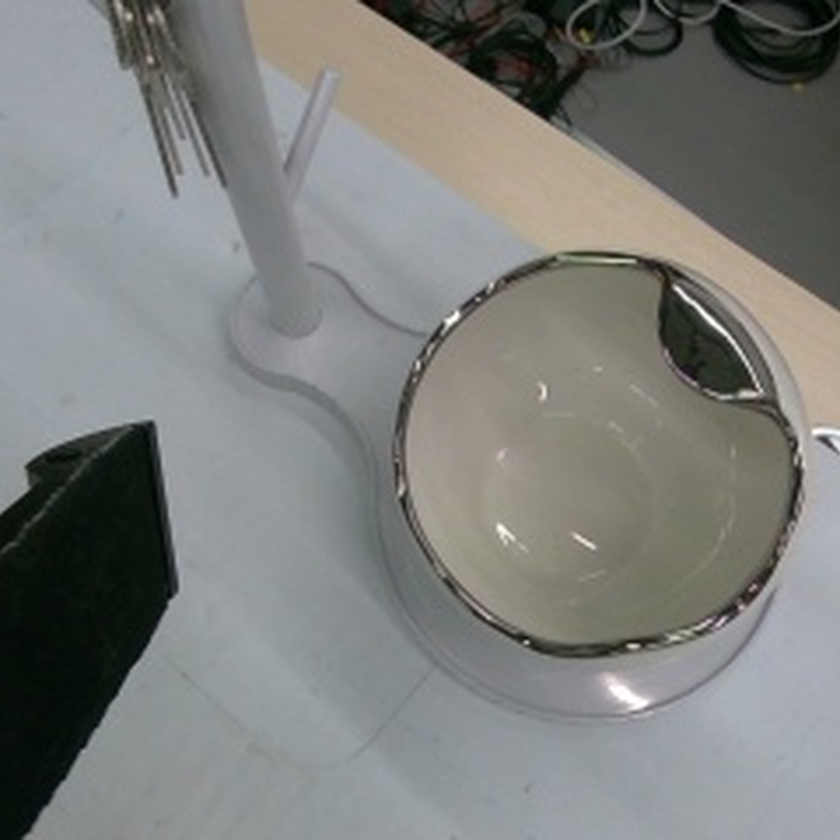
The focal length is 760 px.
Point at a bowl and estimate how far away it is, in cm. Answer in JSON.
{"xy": [600, 442], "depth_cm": 31.1}
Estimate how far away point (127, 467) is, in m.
0.083
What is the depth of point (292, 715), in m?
0.285
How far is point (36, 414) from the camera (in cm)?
32.5
